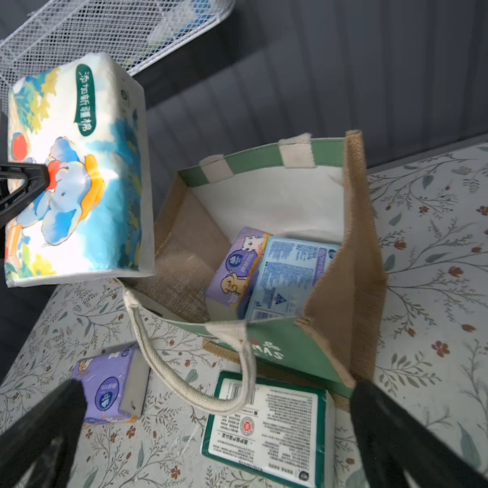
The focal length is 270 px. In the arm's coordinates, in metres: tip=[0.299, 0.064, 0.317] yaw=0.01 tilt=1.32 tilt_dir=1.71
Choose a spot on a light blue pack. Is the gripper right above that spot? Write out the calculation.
Light blue pack: pixel (289, 274)
Where the gripper would land: below the picture
Offset right in the picture ≈ 0.007 m
Offset up in the picture ≈ 0.182 m
Picture right, in the arm's axes = (cos(yaw), sin(yaw)) = (cos(0.01), sin(0.01)) = (1.000, 0.010)
Picture up, in the arm's axes = (-sin(yaw), cos(yaw)) = (-0.010, 1.000)
Move = offset right × picture right + offset up × picture up = 0.007 × (1.000, 0.010) + 0.182 × (-0.010, 1.000) = (0.005, 0.182) m
Goal = tip + move = (0.299, 0.064) + (0.005, 0.182) = (0.304, 0.246) m
Length of the move = √(0.005² + 0.182²) = 0.182 m
Lined up (within 0.02 m)? 0.182 ≥ 0.02, so no
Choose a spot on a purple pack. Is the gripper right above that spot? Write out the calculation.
Purple pack: pixel (234, 266)
Where the gripper would land: below the picture
Offset right in the picture ≈ -0.068 m
Offset up in the picture ≈ 0.228 m
Picture right, in the arm's axes = (cos(yaw), sin(yaw)) = (cos(0.01), sin(0.01)) = (1.000, 0.010)
Picture up, in the arm's axes = (-sin(yaw), cos(yaw)) = (-0.010, 1.000)
Move = offset right × picture right + offset up × picture up = -0.068 × (1.000, 0.010) + 0.228 × (-0.010, 1.000) = (-0.070, 0.227) m
Goal = tip + move = (0.299, 0.064) + (-0.070, 0.227) = (0.229, 0.291) m
Length of the move = √((-0.070)² + 0.227²) = 0.238 m
Lined up (within 0.02 m)? 0.238 ≥ 0.02, so no
